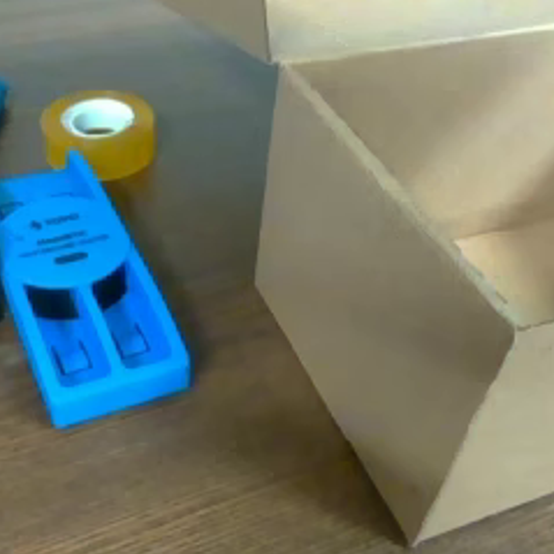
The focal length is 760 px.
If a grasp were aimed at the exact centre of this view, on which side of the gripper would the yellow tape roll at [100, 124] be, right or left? Left.
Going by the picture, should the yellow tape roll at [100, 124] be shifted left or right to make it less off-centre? Right.
